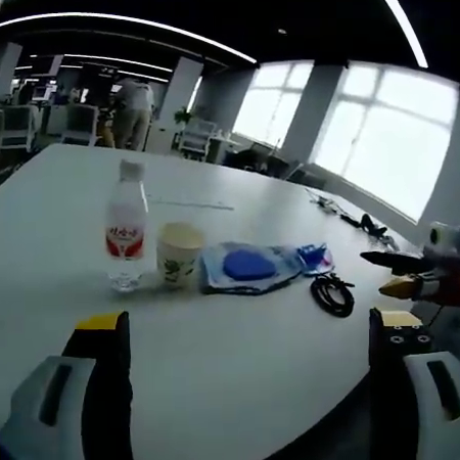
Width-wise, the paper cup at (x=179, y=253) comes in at 5.9 centimetres.
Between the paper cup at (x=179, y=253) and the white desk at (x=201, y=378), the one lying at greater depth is the paper cup.
